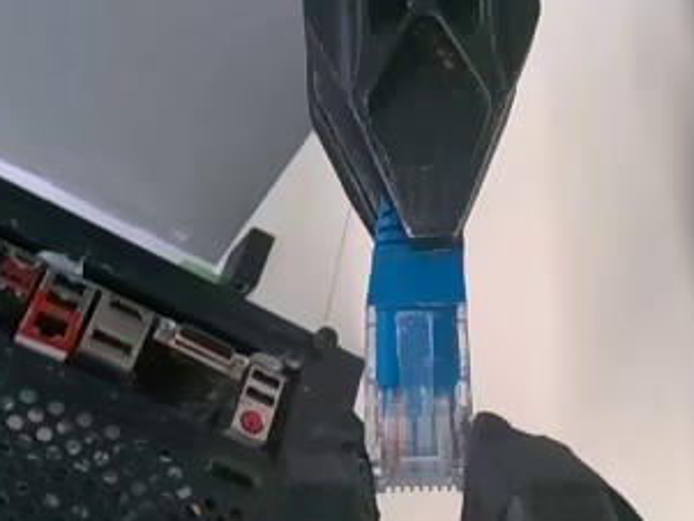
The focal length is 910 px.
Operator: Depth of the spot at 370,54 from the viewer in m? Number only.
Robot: 0.111
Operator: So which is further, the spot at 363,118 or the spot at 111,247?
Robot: spot at 111,247
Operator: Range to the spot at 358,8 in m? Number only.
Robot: 0.113
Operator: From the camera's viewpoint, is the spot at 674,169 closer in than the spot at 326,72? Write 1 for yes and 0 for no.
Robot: 0
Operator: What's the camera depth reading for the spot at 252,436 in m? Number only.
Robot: 0.328
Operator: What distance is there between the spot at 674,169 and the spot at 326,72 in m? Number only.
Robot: 0.146
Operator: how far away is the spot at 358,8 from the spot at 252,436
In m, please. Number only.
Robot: 0.237
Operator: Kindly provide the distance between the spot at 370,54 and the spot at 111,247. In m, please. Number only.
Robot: 0.247
